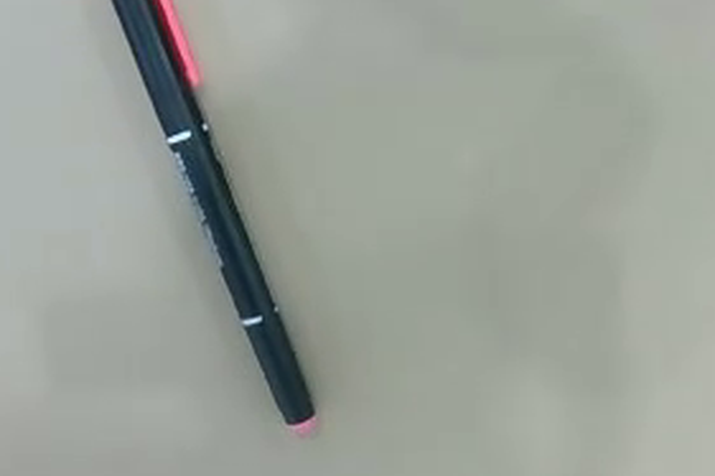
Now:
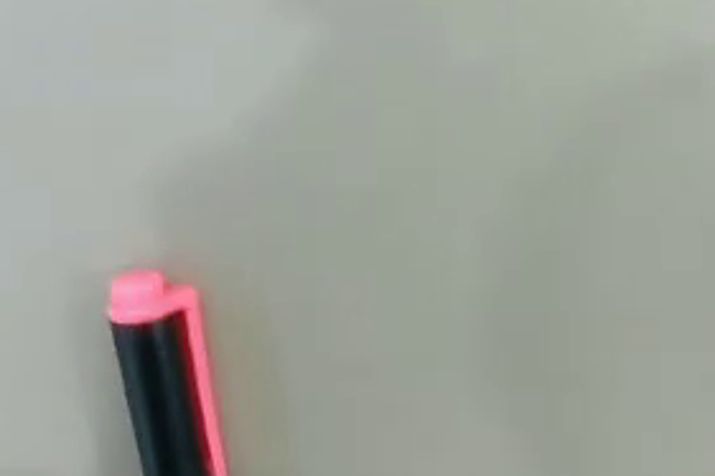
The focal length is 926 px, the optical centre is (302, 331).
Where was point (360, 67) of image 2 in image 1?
out of view
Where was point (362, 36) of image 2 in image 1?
out of view
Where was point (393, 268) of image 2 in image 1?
out of view
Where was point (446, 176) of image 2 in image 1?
out of view
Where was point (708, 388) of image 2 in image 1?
out of view
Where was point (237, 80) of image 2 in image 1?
out of view
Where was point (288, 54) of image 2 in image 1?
out of view
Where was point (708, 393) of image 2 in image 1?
out of view
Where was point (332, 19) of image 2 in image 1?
out of view
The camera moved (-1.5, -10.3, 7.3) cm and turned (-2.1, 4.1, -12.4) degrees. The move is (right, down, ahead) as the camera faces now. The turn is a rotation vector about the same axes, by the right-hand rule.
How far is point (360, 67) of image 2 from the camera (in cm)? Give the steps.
Same point in image 1: out of view, so can't triangulate
Depth ≈ 13.5 cm
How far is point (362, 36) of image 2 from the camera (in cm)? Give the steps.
Same point in image 1: out of view, so can't triangulate
Depth ≈ 13.3 cm
